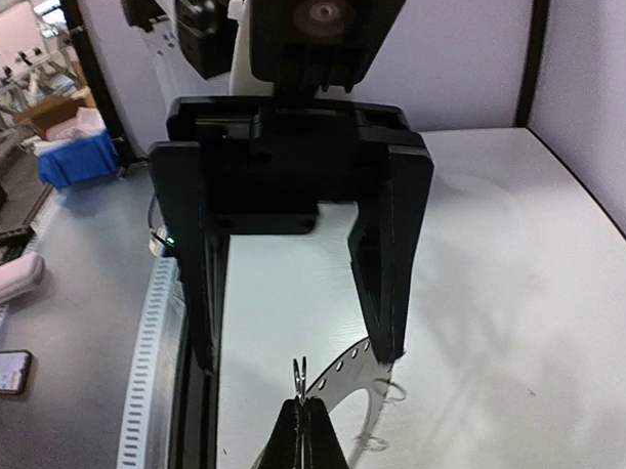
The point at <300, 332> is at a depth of 43cm.
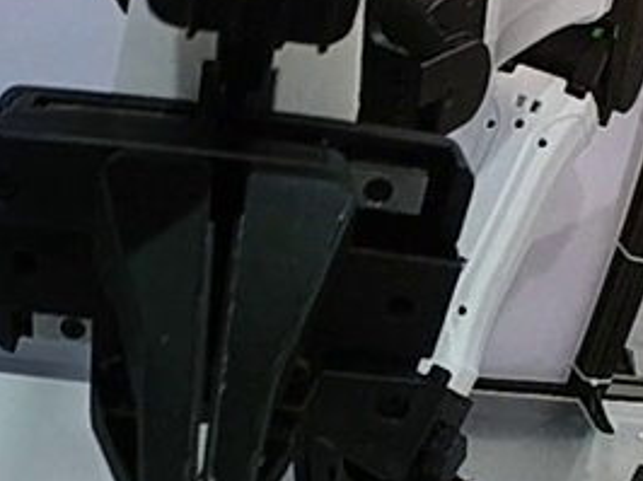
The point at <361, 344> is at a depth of 18cm.
